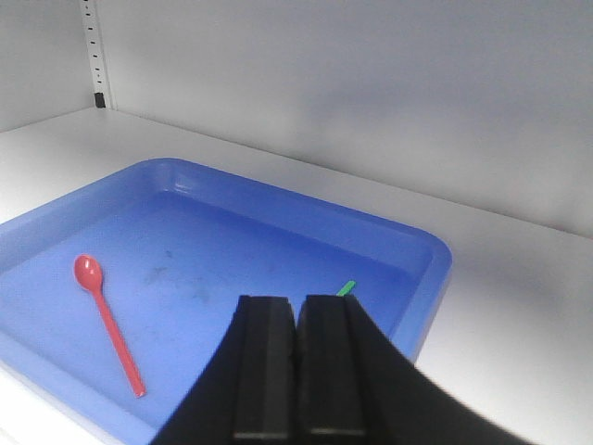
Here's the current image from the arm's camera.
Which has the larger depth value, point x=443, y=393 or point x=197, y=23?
point x=197, y=23
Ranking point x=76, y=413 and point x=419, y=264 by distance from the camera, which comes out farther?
point x=419, y=264
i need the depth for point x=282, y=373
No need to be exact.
90 mm
